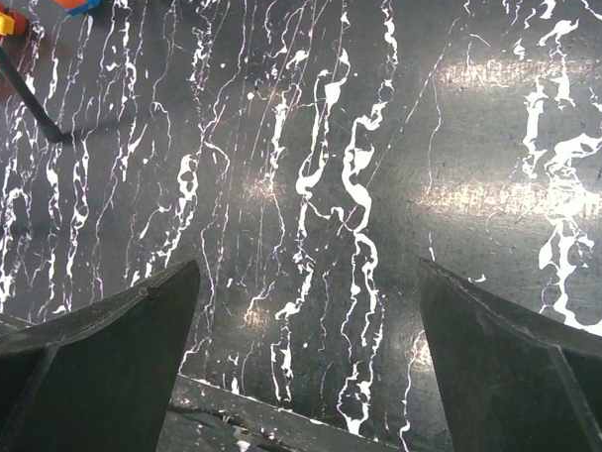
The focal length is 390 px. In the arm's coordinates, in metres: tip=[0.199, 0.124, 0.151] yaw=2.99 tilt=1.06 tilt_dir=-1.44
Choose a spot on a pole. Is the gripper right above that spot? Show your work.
Pole: at (50, 130)
Spot straight below the gripper: (397, 269)
Error right in the image: about -0.394 m
Error up in the image: about 0.160 m
Image right, in the arm's axes = (cos(yaw), sin(yaw)) = (cos(2.99), sin(2.99)) = (-0.989, 0.151)
Image up, in the arm's axes = (-sin(yaw), cos(yaw)) = (-0.151, -0.989)
Move = error right * image right + error up * image up = -0.394 * (-0.989, 0.151) + 0.160 * (-0.151, -0.989) = (0.366, -0.218) m
Target = tip + move = (0.199, 0.124) + (0.366, -0.218) = (0.565, -0.094) m
Distance to move = sqrt(0.366^2 + (-0.218)^2) = 0.426 m
Lined up (within 0.02 m)? 0.426 >= 0.02, so no
